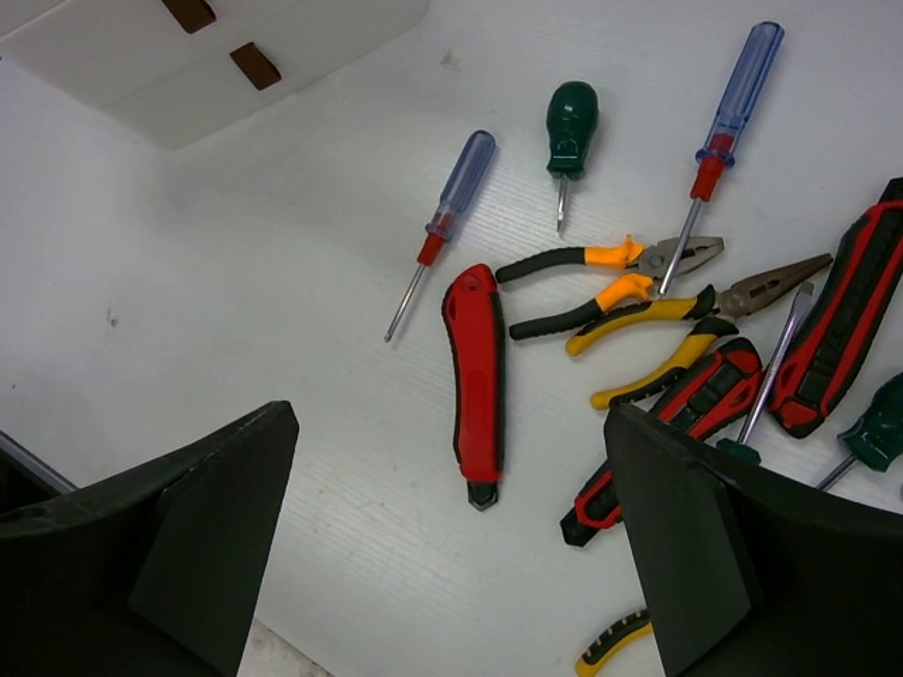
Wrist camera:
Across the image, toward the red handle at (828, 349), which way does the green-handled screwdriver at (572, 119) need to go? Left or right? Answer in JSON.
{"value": "right"}
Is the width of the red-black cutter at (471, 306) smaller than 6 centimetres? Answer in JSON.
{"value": true}
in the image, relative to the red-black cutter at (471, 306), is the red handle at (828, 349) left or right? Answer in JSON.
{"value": "right"}
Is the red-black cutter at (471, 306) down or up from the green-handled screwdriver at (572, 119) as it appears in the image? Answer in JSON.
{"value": "down"}
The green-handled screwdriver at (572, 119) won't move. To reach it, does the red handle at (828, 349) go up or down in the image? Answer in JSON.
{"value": "up"}
